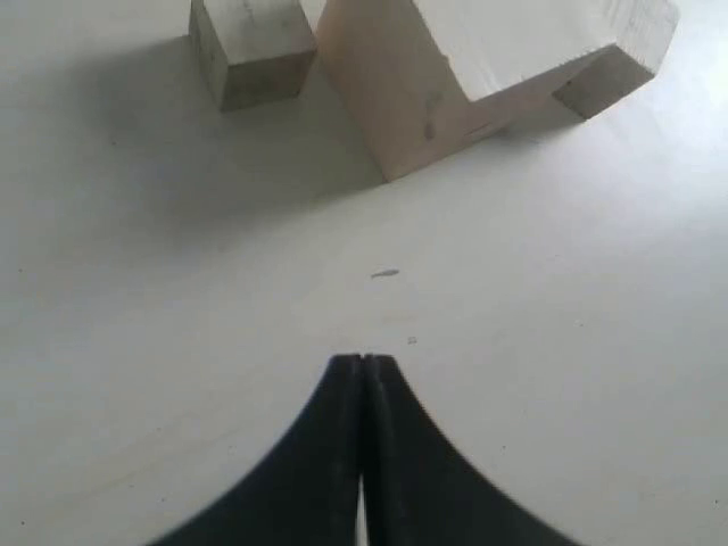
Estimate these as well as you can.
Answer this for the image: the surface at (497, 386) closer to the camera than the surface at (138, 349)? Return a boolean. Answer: False
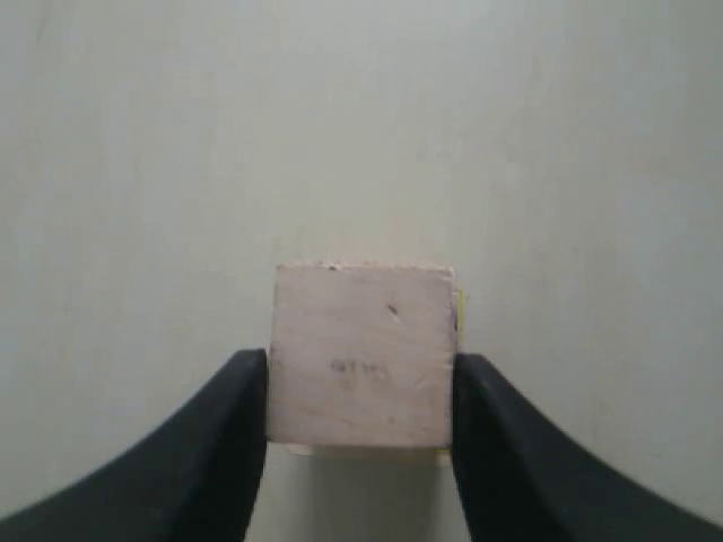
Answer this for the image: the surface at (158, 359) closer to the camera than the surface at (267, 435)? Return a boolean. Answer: False
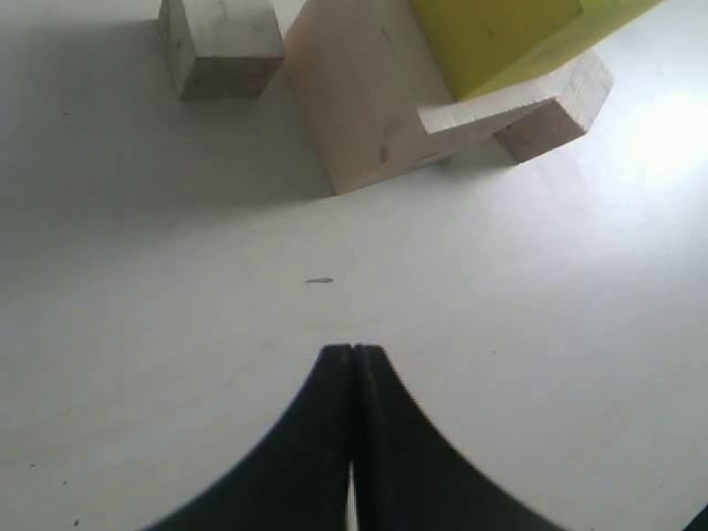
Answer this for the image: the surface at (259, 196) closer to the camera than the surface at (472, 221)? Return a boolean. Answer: True
